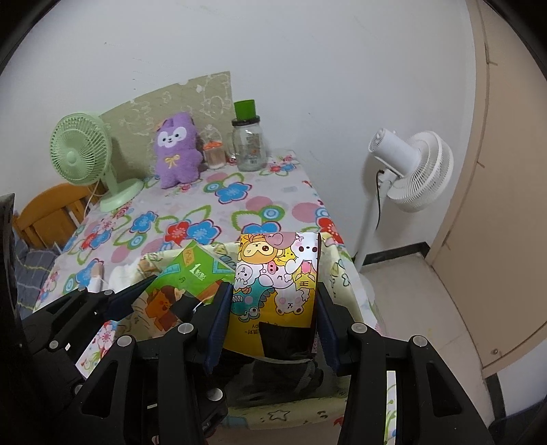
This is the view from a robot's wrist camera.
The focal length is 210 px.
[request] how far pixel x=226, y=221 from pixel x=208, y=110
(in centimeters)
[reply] Somewhere around 39.3 cm.
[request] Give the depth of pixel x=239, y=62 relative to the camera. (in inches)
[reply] I'd estimate 17.5 in.
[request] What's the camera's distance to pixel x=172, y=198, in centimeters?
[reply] It's roughly 48.1 cm from the lens.
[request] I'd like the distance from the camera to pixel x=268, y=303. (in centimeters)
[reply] Roughly 10.4 cm from the viewpoint.
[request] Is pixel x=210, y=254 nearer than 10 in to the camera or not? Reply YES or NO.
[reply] YES.
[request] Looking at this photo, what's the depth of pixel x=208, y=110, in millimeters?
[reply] Roughly 533 mm from the viewpoint.
